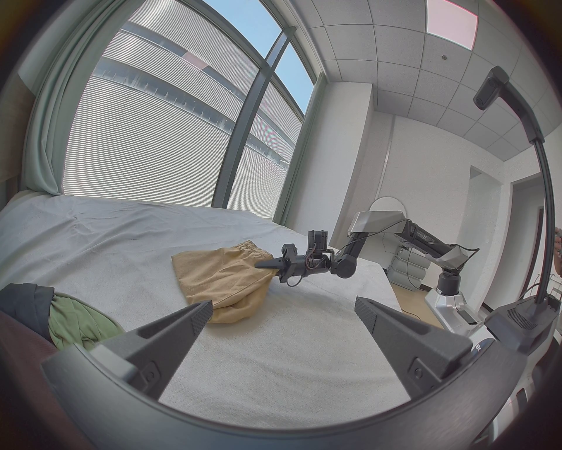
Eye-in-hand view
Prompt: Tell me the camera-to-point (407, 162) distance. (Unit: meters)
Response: 2.11

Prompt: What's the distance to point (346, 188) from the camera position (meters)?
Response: 1.98

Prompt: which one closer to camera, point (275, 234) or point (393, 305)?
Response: point (393, 305)

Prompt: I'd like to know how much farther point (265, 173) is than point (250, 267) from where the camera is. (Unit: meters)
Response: 1.49

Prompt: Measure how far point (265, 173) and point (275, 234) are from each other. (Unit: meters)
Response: 1.09

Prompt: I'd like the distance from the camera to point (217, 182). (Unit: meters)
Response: 1.44

